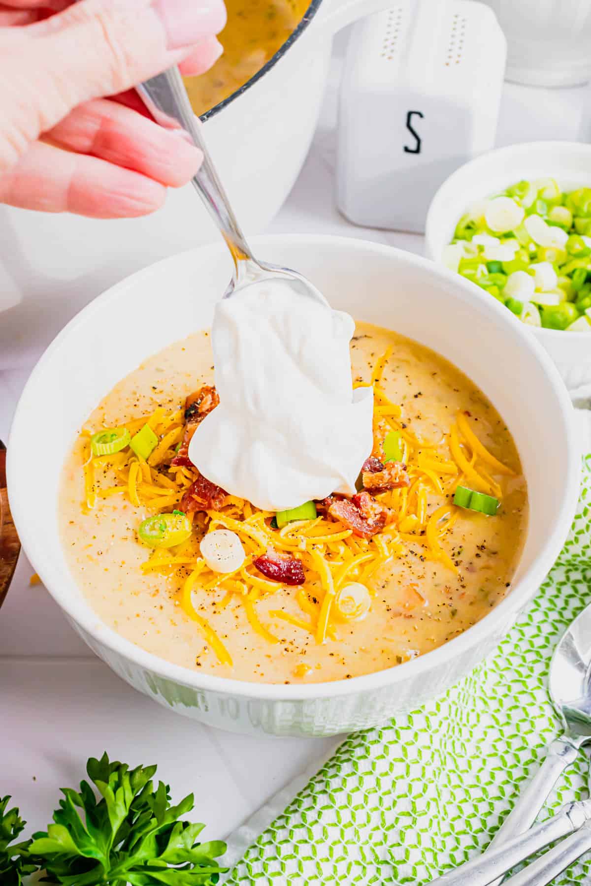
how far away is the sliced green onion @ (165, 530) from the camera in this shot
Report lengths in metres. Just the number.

0.42

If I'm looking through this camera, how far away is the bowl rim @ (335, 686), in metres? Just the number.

0.37

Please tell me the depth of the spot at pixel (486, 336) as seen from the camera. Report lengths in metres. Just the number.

0.46

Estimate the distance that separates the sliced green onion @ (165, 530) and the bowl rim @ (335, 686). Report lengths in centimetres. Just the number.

8

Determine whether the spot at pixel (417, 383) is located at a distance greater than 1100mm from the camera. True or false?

false

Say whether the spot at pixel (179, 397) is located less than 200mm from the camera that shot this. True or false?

false

